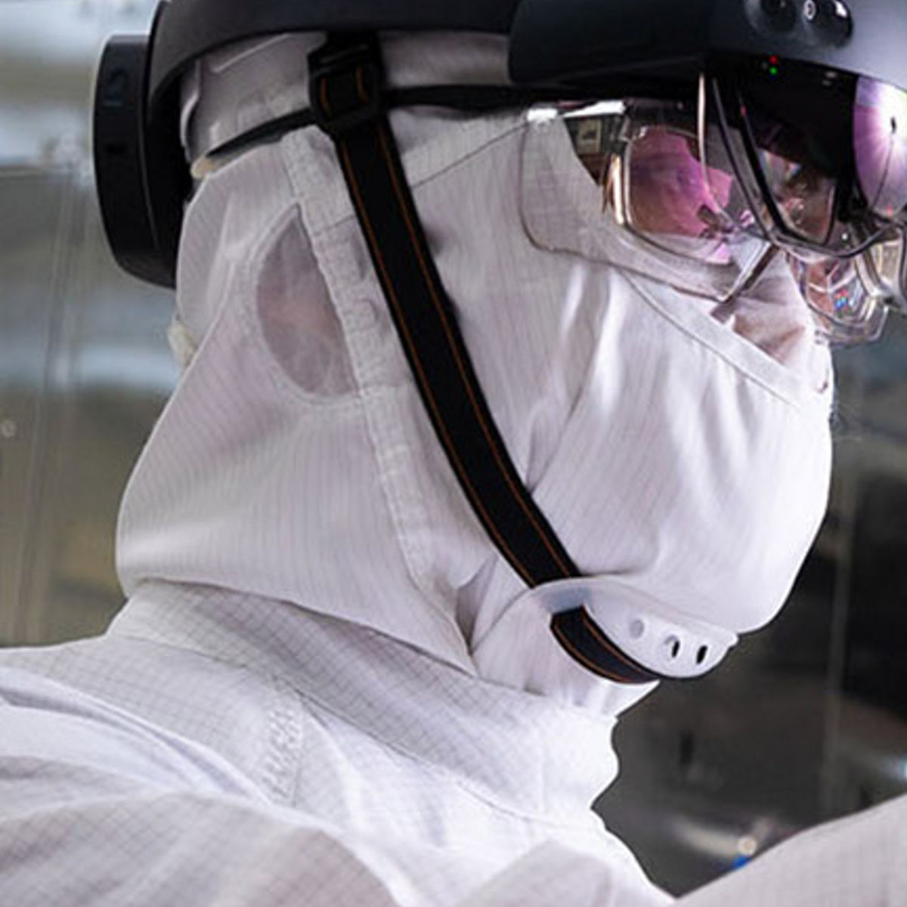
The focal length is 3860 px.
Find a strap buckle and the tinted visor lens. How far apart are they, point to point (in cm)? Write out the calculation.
Strap buckle: at (346, 83), depth ~ 129.8 cm
Tinted visor lens: at (845, 166), depth ~ 129.2 cm
Gap in the image plane ~ 17.0 cm
Depth gap = 129.8 - 129.2 = 0.6 cm
Total distance = sqrt(gap in the image plane**2 + depth gap**2) = sqrt(17.0**2 + 0.6**2) = 17.0 cm
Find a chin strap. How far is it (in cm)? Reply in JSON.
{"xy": [443, 342], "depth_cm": 126.2}
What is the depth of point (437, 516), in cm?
126.1
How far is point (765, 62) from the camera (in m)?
1.262
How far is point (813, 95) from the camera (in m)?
1.281
